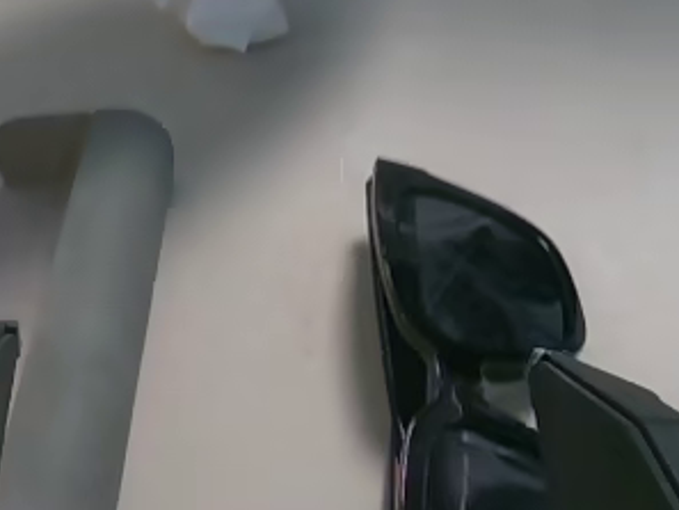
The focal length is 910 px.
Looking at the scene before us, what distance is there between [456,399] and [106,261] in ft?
0.320

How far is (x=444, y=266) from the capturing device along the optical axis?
24.0 centimetres

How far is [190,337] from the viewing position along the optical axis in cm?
24.7

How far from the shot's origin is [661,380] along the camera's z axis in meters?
0.234

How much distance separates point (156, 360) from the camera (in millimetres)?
242

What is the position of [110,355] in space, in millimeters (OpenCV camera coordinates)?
(-58, 25, 222)

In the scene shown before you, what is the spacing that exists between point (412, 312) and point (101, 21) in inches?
8.14

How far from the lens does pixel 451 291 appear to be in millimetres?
234

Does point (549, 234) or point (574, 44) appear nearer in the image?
point (549, 234)

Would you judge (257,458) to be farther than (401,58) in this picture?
No

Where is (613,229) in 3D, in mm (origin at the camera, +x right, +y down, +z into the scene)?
(76, -6, 269)

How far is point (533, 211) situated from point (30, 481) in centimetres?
16.3

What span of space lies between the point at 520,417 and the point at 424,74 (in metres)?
0.139

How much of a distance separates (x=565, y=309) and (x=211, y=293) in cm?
9.6

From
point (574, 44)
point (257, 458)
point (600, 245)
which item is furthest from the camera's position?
point (574, 44)

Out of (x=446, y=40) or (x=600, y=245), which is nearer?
(x=600, y=245)

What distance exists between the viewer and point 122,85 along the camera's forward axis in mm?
328

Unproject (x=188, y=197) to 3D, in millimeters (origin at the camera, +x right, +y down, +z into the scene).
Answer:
(-48, -18, 286)

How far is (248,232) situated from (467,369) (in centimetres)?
8.8

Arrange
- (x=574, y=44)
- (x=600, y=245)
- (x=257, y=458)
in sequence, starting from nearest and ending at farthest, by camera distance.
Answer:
(x=257, y=458), (x=600, y=245), (x=574, y=44)

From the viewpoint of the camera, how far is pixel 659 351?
24.0cm

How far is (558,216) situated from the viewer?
0.900ft

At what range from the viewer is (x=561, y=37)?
0.331 meters
